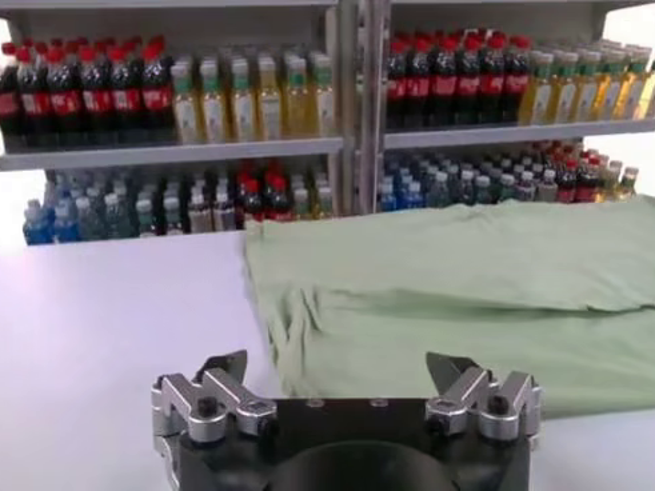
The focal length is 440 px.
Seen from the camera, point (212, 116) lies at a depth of 1.112 metres.
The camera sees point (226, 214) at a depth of 1.210 metres.
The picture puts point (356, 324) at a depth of 0.353 metres.
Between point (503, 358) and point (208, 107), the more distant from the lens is point (208, 107).
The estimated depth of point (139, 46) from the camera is 1.143 metres.
